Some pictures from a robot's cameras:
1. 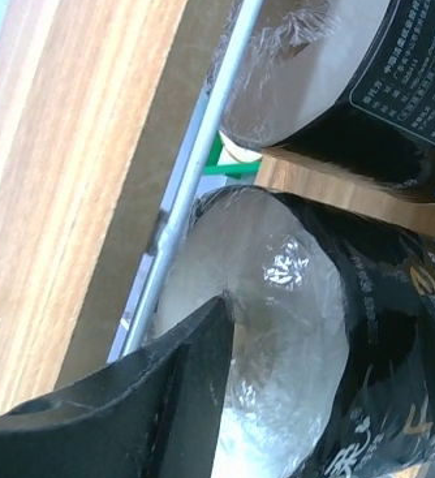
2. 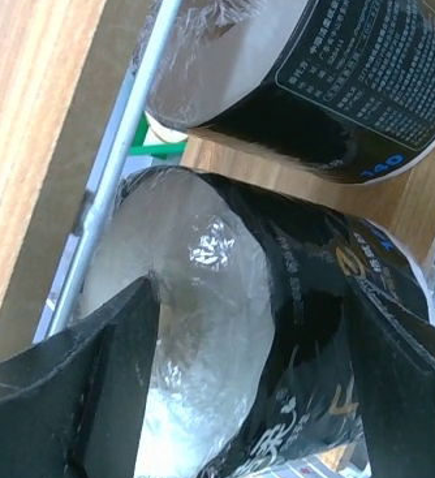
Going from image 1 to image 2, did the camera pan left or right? right
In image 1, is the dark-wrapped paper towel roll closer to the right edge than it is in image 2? yes
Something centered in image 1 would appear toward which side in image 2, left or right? left
